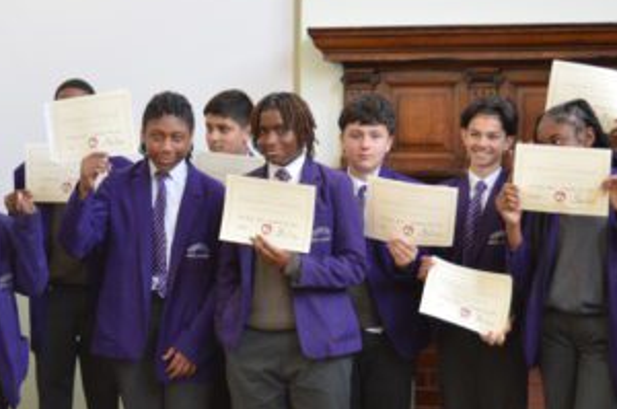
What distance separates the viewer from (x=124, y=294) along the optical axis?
3932 mm

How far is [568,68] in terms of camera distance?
376 cm

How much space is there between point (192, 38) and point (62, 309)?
1.43 meters

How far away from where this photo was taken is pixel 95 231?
154 inches

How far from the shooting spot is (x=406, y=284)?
157 inches

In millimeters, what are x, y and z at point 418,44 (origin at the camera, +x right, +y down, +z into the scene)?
(433, -632, 4999)

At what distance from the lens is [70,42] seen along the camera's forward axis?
5.44m

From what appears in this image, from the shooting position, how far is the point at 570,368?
373 cm

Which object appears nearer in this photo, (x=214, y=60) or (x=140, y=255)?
(x=140, y=255)

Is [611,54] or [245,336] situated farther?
[611,54]

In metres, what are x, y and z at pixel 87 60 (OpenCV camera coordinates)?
(-0.96, -0.62, 5.42)

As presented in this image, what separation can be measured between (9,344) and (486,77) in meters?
2.21

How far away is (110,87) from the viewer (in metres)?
5.39

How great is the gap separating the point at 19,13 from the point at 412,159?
1.86 metres

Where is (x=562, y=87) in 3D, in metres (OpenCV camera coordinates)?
(0.75, -0.35, 3.76)

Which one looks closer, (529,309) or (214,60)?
(529,309)

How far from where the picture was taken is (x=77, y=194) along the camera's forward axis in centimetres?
386

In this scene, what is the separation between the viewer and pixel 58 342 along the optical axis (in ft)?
14.7

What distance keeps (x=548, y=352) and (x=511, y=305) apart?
18cm

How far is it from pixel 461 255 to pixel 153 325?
1.00m

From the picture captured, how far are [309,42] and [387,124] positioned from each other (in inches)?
51.3
